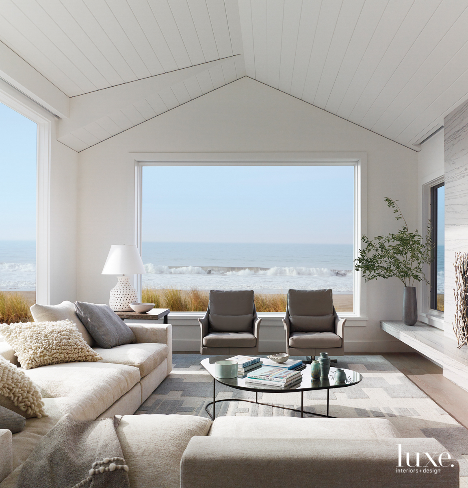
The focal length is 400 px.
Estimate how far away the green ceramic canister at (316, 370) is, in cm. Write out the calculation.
Edge pixels: (315, 360), (315, 379)
Real size: about 13.8 cm
Size in the image = 379 - 360 = 19 px
Depth = focal length * real size / size in the image = 400 * 13.8 / 19 = 290.5 cm
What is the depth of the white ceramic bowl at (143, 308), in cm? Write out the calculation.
Edge pixels: (129, 304), (154, 305)
Real size: about 29.0 cm
Size in the image = sqrt((154 - 129)^2 + (305 - 304)^2) = 25 px
Depth = focal length * real size / size in the image = 400 * 29.0 / 25 = 464.0 cm
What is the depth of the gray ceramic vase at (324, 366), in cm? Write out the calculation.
Edge pixels: (324, 352), (324, 377)
Real size: about 18.2 cm
Size in the image = 377 - 352 = 25 px
Depth = focal length * real size / size in the image = 400 * 18.2 / 25 = 291.2 cm
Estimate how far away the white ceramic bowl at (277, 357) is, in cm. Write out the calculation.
Edge pixels: (267, 357), (289, 357)
Real size: about 17.6 cm
Size in the image = 289 - 267 = 22 px
Depth = focal length * real size / size in the image = 400 * 17.6 / 22 = 320.0 cm
